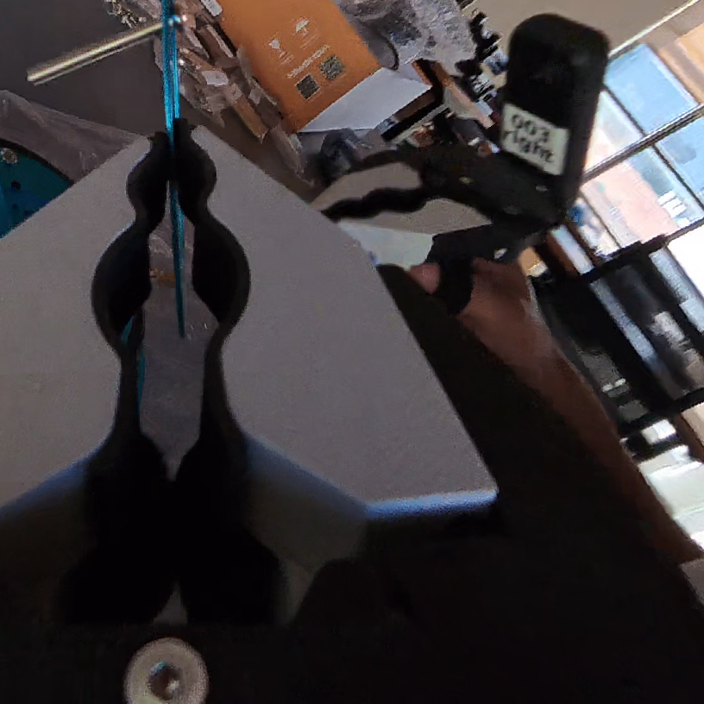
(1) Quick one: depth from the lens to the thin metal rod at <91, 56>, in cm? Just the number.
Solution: 27.4
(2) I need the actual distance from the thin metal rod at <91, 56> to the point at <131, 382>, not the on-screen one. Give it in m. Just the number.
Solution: 0.254
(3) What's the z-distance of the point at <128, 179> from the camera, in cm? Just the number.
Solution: 10.6
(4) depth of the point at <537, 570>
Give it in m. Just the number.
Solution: 0.072
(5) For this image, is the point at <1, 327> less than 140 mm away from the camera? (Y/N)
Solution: Y
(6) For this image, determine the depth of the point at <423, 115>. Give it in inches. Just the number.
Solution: 113.6
